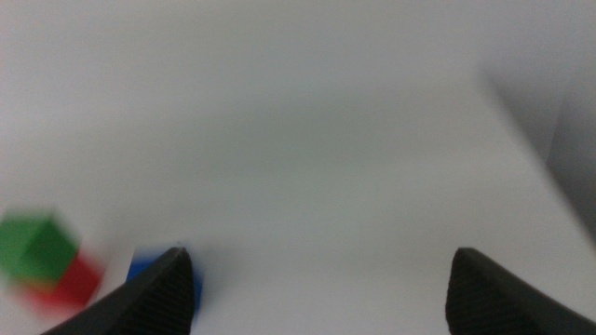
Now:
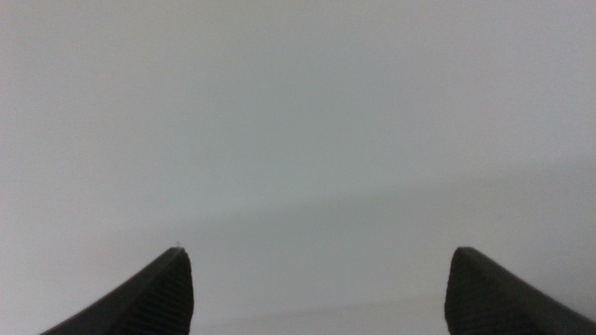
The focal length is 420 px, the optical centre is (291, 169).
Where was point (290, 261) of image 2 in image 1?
[251, 42]
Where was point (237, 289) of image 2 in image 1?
[200, 74]
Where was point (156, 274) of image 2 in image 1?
on the gripper
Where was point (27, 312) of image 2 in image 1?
out of view
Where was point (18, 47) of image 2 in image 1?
out of view
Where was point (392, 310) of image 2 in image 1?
[351, 87]
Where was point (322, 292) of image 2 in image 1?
[285, 73]
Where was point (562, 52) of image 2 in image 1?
out of view
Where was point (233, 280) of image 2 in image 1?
[195, 64]
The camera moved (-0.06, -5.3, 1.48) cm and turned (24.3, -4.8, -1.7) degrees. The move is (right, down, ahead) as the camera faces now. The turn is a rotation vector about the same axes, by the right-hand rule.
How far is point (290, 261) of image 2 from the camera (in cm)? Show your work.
Match in image 1: (251, 42)
Lens distortion: small
Without the rotation = (251, 42) rotated by (-24.3, 4.8, 1.7) degrees = (289, 224)
Shift in y = 224 − 261 = -37 px
Pixels from centre = 224 − 169 = 55 px
Depth = (focal length × move down − pixels from centre × move ahead) ÷ shift = (420 × (-5.3) − 55 × 1.48) ÷ (-37) = (-2226 − 81.4) ÷ (-37) = -2307.4 ÷ (-37) = 62.4 cm
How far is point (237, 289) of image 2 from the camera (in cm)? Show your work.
Match in image 1: (200, 74)
Lens distortion: small
Without the rotation = (200, 74) rotated by (-24.3, 4.8, 1.7) degrees = (237, 253)
Shift in y = 253 − 289 = -36 px
Pixels from centre = 253 − 169 = 84 px
Depth = (focal length × move down − pixels from centre × move ahead) ÷ shift = (420 × (-5.3) − 84 × 1.48) ÷ (-36) = (-2226 − 124.32) ÷ (-36) = -2350.32 ÷ (-36) = 65.3 cm
